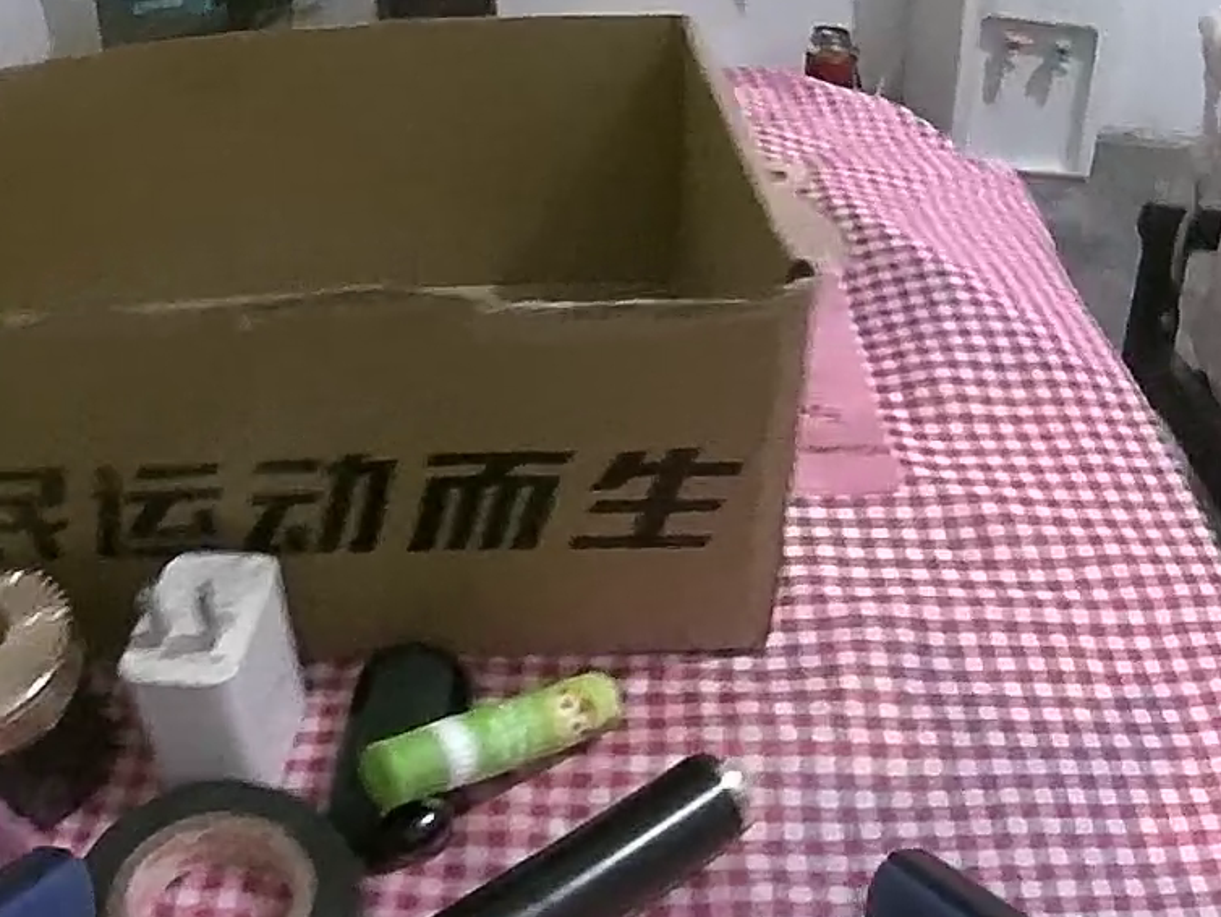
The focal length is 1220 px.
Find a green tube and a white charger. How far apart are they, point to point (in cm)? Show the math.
Green tube: at (494, 736), depth ≈ 28.3 cm
White charger: at (208, 668), depth ≈ 27.5 cm
Offset across the image ≈ 6.8 cm
Depth offset = 28.3 − 27.5 = 0.8 cm
Distance = √(offset across the image² + depth offset²) = √(6.8² + 0.8²) = 6.8 cm
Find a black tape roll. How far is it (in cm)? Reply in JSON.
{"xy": [224, 911], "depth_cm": 27.8}
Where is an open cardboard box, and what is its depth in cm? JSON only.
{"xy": [232, 465], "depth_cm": 29.0}
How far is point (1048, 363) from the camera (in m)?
0.42
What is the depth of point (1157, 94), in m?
1.76
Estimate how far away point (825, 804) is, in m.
0.29
